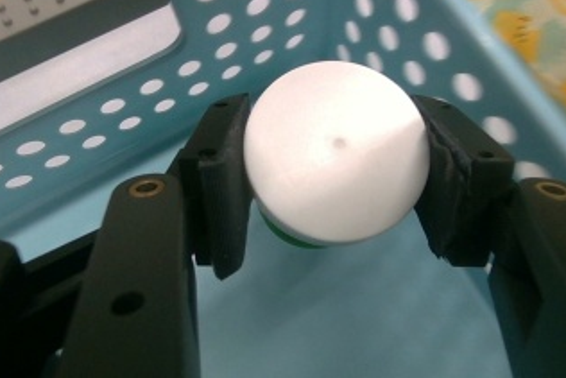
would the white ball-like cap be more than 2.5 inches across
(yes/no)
No.

